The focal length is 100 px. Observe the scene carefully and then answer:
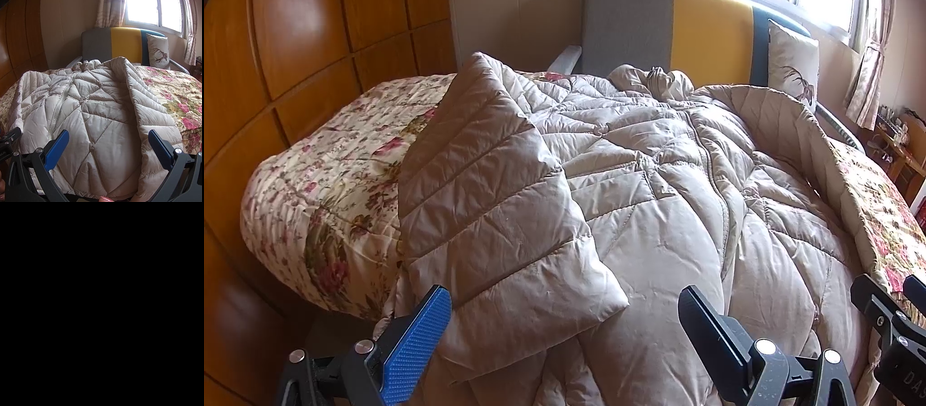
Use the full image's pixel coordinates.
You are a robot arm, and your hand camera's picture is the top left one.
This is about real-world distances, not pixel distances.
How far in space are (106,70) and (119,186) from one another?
0.349m

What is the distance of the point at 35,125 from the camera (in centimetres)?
15.6

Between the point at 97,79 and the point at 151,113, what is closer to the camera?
the point at 151,113

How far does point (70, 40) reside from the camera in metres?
1.225

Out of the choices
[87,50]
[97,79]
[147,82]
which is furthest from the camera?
[87,50]

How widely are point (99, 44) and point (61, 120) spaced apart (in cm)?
112.3

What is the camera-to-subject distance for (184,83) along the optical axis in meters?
0.385

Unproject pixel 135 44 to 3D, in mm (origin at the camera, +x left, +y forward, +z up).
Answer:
(-411, 976, 706)

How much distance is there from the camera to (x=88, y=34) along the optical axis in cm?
99.9

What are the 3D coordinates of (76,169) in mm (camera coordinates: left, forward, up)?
(45, 132, -119)

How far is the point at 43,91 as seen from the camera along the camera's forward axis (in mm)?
282

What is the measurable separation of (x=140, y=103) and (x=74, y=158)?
0.165 meters

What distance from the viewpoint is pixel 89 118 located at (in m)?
0.190

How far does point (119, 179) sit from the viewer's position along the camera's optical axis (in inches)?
4.61

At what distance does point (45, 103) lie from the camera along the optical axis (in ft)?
0.643

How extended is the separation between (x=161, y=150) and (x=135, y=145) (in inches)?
3.24

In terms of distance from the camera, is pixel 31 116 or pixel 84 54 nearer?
pixel 31 116
